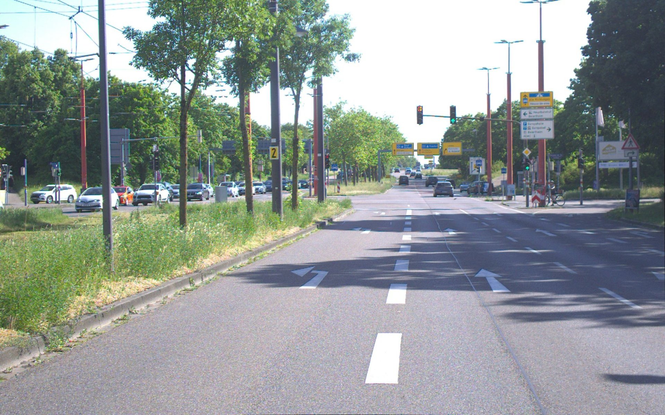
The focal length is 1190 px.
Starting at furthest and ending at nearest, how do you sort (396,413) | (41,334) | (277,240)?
(277,240) > (41,334) > (396,413)

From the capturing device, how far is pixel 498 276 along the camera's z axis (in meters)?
19.6

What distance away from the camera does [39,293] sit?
1064cm

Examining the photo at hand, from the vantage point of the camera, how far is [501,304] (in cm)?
1508

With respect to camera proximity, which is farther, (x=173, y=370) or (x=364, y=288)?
(x=364, y=288)

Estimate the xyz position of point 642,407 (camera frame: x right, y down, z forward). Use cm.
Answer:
(218, 142, 830)

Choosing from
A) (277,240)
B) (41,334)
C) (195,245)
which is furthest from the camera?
(277,240)

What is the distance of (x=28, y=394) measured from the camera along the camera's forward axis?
28.1 feet

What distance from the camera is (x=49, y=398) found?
8.39 m

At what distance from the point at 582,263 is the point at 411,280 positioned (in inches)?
231

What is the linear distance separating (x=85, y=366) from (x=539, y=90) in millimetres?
64754

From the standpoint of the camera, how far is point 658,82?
49723mm

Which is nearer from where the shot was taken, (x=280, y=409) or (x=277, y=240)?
(x=280, y=409)

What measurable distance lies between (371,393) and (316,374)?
1018 millimetres

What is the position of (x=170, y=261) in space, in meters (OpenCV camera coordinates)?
(-2.20, 0.80, 16.32)

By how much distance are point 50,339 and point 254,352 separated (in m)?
1.82

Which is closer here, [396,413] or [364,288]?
[396,413]

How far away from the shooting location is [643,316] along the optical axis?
14099 millimetres

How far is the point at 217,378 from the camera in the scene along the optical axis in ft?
30.5

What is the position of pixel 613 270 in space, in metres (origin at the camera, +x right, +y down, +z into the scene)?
(5.06, 1.20, 21.22)

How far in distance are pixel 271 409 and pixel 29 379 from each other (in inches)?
88.8

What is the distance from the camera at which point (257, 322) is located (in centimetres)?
1295

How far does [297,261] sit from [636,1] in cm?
3117
